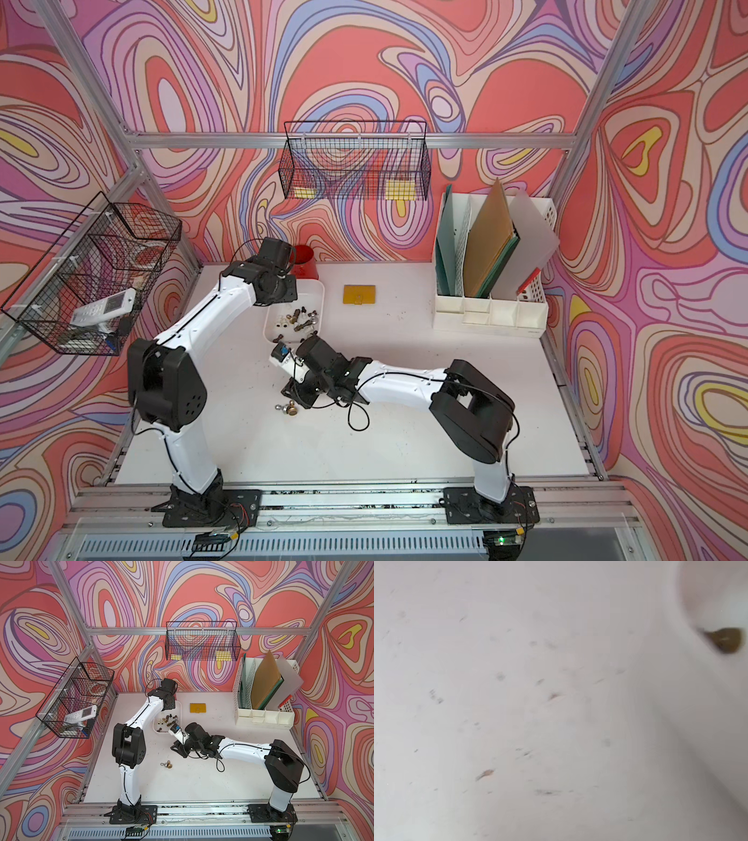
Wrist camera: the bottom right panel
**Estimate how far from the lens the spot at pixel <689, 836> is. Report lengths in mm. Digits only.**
214

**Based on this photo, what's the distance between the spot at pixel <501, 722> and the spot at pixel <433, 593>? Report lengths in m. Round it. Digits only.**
0.12

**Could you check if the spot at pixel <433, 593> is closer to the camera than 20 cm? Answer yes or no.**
No

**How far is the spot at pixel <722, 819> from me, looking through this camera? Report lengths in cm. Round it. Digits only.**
22

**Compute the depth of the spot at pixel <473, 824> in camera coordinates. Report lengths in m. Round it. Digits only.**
0.20

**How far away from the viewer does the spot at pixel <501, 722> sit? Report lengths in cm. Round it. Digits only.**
23

